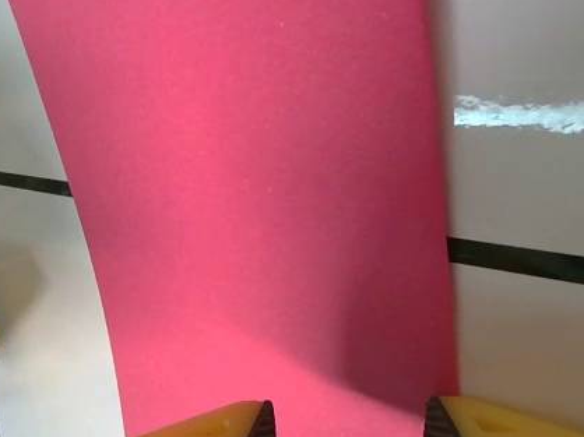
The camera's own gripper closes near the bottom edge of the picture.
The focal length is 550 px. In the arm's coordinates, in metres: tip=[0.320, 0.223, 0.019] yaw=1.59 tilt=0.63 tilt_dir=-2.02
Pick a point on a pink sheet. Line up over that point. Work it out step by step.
Pink sheet: at (224, 32)
Where the gripper would land: (376, 406)
Offset right in the image ≈ -0.030 m
Offset up in the image ≈ 0.067 m
Image right, in the arm's axes = (cos(yaw), sin(yaw)) = (cos(1.59), sin(1.59)) = (-0.019, 1.000)
Image up, in the arm's axes = (-sin(yaw), cos(yaw)) = (-1.000, -0.019)
Move = offset right × image right + offset up × image up = -0.030 × (-0.019, 1.000) + 0.067 × (-1.000, -0.019) = (-0.066, -0.031) m
Goal = tip + move = (0.320, 0.223) + (-0.066, -0.031) = (0.254, 0.192) m
Distance to move = √((-0.066)² + (-0.031)²) = 0.073 m
Lined up already (within 0.02 m)? 0.073 ≥ 0.02, so no
